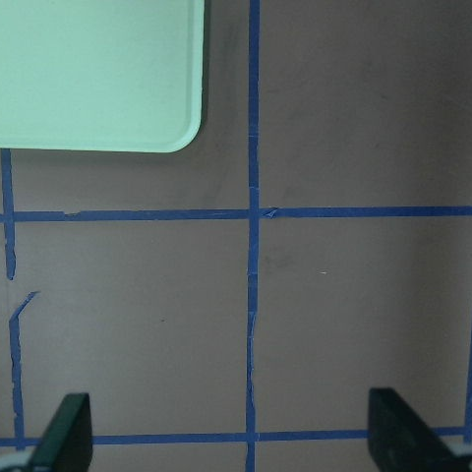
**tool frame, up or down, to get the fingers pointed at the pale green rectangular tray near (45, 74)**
up

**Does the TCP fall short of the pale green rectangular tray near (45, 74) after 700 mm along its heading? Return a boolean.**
false

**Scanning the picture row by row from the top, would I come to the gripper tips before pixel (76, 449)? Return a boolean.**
true

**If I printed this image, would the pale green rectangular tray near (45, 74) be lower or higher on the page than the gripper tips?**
higher

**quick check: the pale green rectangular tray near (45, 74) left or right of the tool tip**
left

